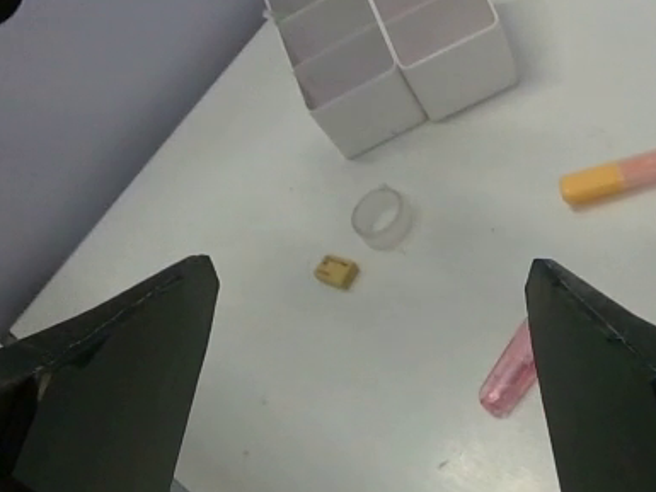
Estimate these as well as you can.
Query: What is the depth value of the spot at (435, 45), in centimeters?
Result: 59.5 centimeters.
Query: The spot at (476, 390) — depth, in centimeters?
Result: 44.6 centimeters.
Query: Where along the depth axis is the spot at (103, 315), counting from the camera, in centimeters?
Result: 11.0 centimeters.
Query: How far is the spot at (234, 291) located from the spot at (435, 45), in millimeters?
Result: 292 millimeters.
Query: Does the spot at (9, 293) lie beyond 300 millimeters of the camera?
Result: Yes.
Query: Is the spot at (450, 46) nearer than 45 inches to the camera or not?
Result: Yes.
